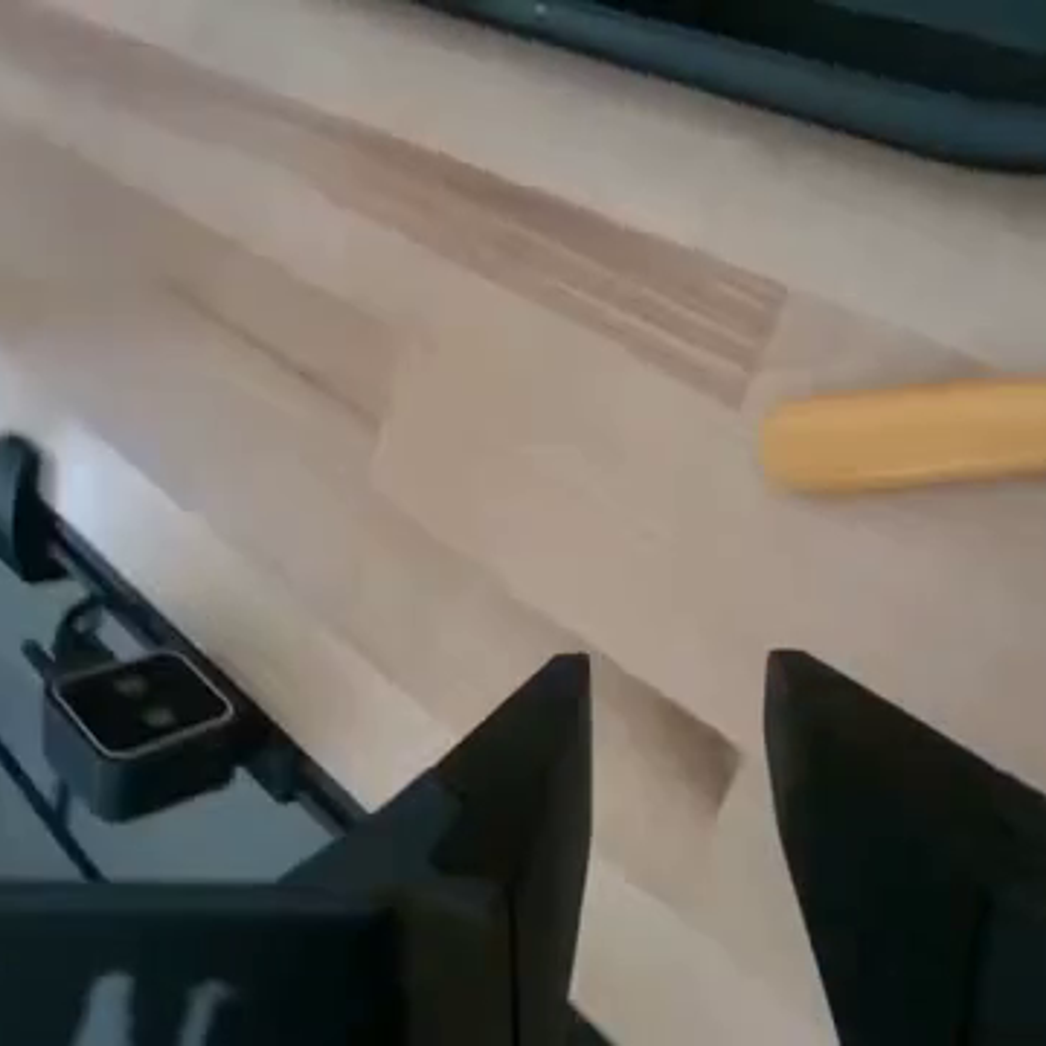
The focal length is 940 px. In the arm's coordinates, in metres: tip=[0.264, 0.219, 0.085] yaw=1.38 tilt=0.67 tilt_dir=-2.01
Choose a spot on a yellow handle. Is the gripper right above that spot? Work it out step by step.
Yellow handle: at (1027, 425)
Where the gripper would land: (924, 551)
Offset right in the picture: about 0.016 m
Offset up in the picture: about 0.026 m
Picture right, in the arm's axes = (cos(yaw), sin(yaw)) = (cos(1.38), sin(1.38)) = (0.190, 0.982)
Picture up, in the arm's axes = (-sin(yaw), cos(yaw)) = (-0.982, 0.190)
Move = offset right * picture right + offset up * picture up = 0.016 * (0.190, 0.982) + 0.026 * (-0.982, 0.190) = (-0.022, 0.021) m
Goal = tip + move = (0.264, 0.219) + (-0.022, 0.021) = (0.242, 0.240) m
Length of the move = sqrt((-0.022)^2 + 0.021^2) = 0.030 m
Lined up (within 0.02 m)? 0.030 >= 0.02, so no
